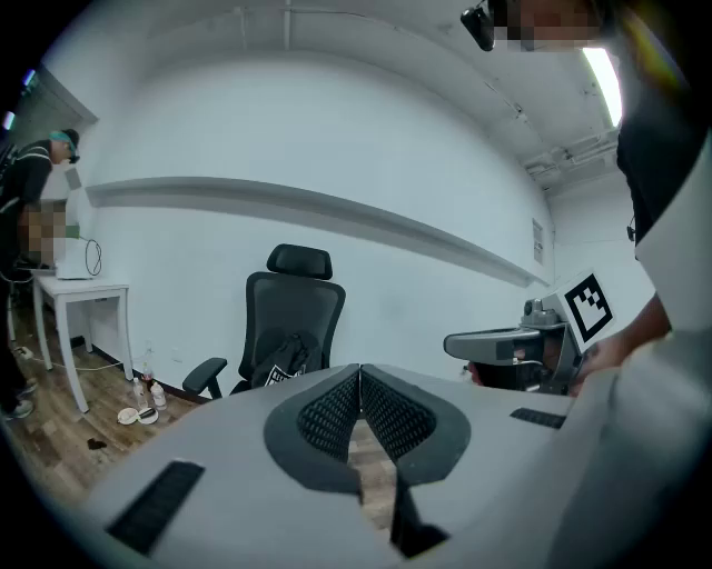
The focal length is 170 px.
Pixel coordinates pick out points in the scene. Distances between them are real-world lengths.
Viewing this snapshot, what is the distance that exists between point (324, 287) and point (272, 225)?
0.47 metres

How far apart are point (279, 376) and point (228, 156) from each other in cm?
111.8

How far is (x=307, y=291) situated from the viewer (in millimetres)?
860

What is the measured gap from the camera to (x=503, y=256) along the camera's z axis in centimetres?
120.4

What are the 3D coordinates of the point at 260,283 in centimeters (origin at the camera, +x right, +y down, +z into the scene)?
(-49.1, 0.0, 79.0)

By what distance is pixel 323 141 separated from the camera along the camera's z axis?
2.520ft

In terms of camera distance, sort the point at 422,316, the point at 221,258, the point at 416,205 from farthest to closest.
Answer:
1. the point at 422,316
2. the point at 416,205
3. the point at 221,258

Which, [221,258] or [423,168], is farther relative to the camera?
[423,168]

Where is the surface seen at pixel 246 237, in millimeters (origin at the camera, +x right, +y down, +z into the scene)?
(-622, -264, 829)

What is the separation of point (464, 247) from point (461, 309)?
1.676ft

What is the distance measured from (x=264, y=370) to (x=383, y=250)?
91.0cm

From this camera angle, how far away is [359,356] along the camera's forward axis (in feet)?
3.34

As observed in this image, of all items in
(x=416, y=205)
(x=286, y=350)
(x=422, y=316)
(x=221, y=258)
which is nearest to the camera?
(x=286, y=350)

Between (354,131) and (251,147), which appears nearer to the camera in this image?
(251,147)

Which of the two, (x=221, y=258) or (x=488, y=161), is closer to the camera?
(x=221, y=258)

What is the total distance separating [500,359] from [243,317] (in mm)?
1056

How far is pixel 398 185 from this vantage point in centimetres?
90.0

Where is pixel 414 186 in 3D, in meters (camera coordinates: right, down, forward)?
(0.357, -0.610, 0.928)

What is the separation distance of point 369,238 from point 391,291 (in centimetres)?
36.7

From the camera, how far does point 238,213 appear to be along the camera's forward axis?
811 millimetres

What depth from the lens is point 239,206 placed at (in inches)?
31.92

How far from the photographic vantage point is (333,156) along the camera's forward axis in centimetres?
79.0

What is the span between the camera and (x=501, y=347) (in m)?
0.14
